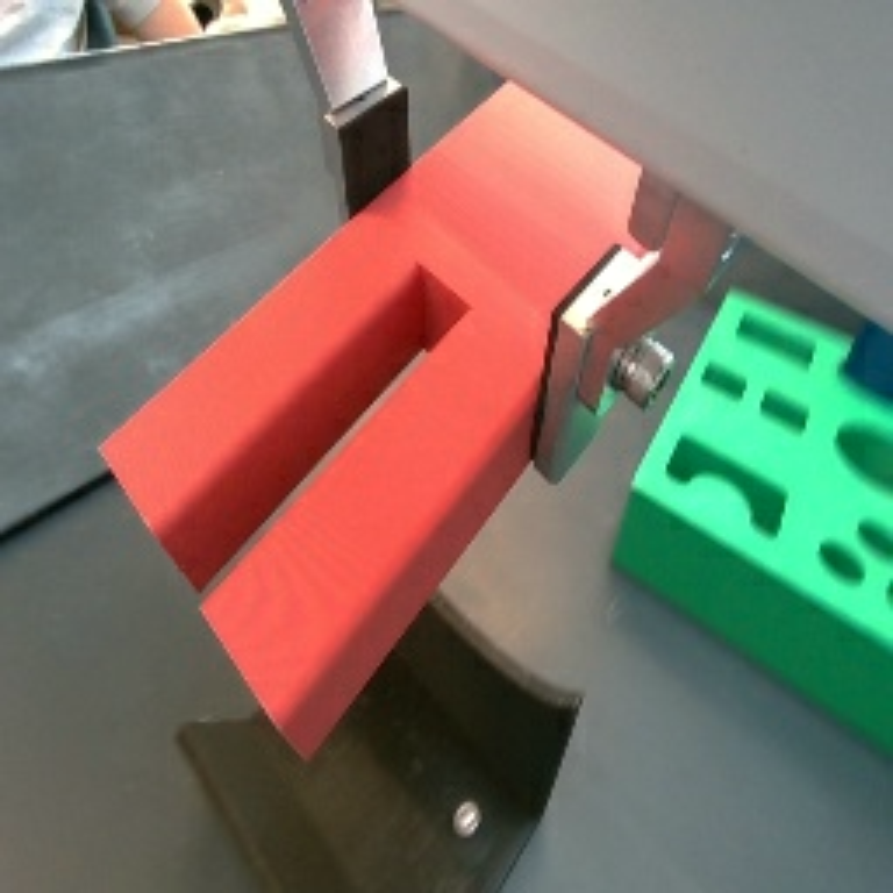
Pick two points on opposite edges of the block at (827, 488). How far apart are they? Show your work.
Physical size ~ 18.1 cm
Edge pixels: (744, 650), (874, 399)
Apparent size = sqrt((874 - 744)**2 + (650 - 399)**2) = 283 px
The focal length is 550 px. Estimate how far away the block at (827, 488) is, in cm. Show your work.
Depth = focal length * physical size / apparent size = 550 * 18.1 / 283 = 35.2 cm
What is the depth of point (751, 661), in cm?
30.1
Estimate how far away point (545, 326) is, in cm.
12.8
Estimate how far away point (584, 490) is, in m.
0.374
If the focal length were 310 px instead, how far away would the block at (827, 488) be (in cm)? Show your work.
Depth = focal length * physical size / apparent size = 310 * 18.1 / 283 = 19.8 cm
